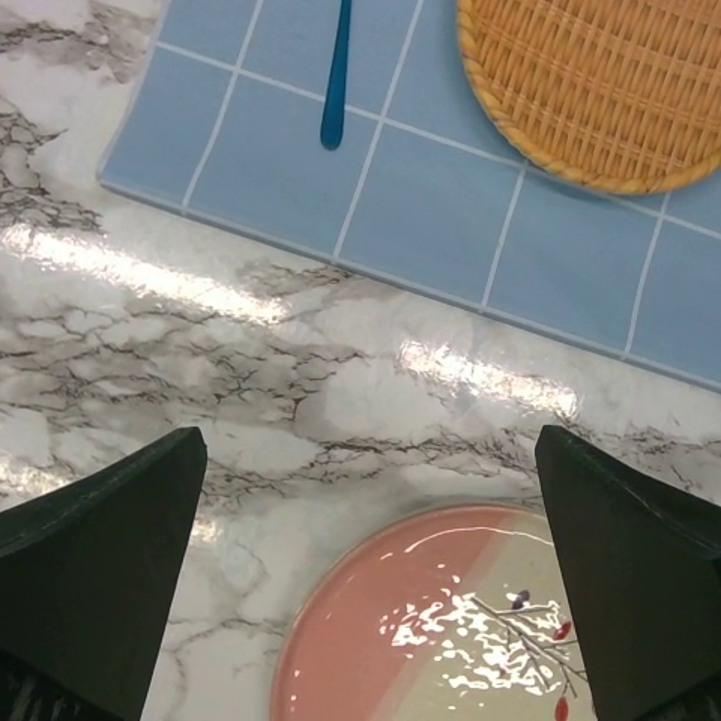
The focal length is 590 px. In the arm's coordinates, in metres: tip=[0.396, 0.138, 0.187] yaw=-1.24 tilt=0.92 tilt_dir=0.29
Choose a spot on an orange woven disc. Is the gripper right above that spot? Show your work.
Orange woven disc: at (630, 96)
Spot straight below the gripper: (362, 415)
Offset right in the image: about 0.146 m
Offset up in the image: about 0.170 m
Image right, in the arm's axes = (cos(yaw), sin(yaw)) = (cos(-1.24), sin(-1.24)) = (0.325, -0.946)
Image up, in the arm's axes = (-sin(yaw), cos(yaw)) = (0.946, 0.325)
Move = offset right * image right + offset up * image up = 0.146 * (0.325, -0.946) + 0.170 * (0.946, 0.325) = (0.208, -0.083) m
Target = tip + move = (0.396, 0.138) + (0.208, -0.083) = (0.604, 0.055) m
Distance to move = sqrt(0.208^2 + (-0.083)^2) = 0.224 m
Lined up (within 0.02 m)? 0.224 >= 0.02, so no
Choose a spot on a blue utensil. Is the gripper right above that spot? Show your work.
Blue utensil: at (332, 120)
Spot straight below the gripper: (362, 415)
Offset right in the image: about -0.014 m
Offset up in the image: about 0.158 m
Image right, in the arm's axes = (cos(yaw), sin(yaw)) = (cos(-1.24), sin(-1.24)) = (0.325, -0.946)
Image up, in the arm's axes = (-sin(yaw), cos(yaw)) = (0.946, 0.325)
Move = offset right * image right + offset up * image up = -0.014 * (0.325, -0.946) + 0.158 * (0.946, 0.325) = (0.145, 0.065) m
Target = tip + move = (0.396, 0.138) + (0.145, 0.065) = (0.541, 0.203) m
Distance to move = sqrt(0.145^2 + 0.065^2) = 0.159 m
Lined up (within 0.02 m)? 0.159 >= 0.02, so no
